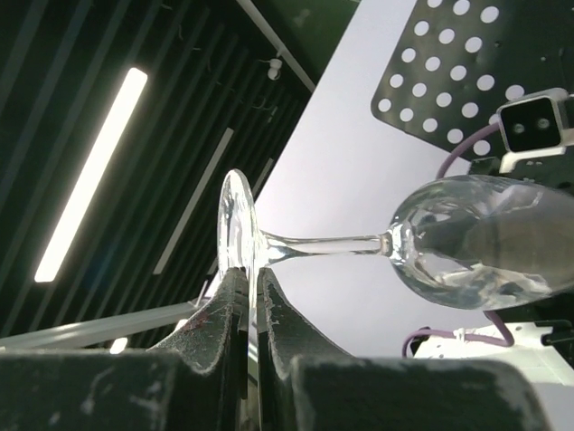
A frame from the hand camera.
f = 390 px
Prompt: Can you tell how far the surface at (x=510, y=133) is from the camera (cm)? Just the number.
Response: 33.7

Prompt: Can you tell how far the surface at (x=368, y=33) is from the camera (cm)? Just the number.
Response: 92.9

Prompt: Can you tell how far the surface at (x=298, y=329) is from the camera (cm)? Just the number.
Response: 8.7

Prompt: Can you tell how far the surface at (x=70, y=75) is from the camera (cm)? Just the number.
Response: 157.8

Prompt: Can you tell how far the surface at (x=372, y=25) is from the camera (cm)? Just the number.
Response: 92.6

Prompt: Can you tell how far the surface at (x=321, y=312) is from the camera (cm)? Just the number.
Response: 91.2

